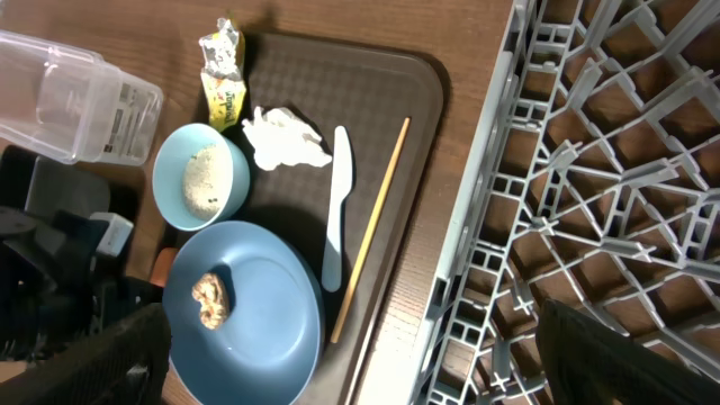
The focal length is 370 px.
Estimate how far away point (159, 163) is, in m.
0.427
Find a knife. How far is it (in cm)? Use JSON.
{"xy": [341, 186], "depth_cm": 37.9}
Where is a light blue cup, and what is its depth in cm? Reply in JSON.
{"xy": [194, 136], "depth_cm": 42.1}
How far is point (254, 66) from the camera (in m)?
0.437
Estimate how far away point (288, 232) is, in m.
0.404
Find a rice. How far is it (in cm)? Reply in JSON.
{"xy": [208, 169], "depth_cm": 43.7}
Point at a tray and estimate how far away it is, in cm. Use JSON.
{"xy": [351, 86], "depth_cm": 38.7}
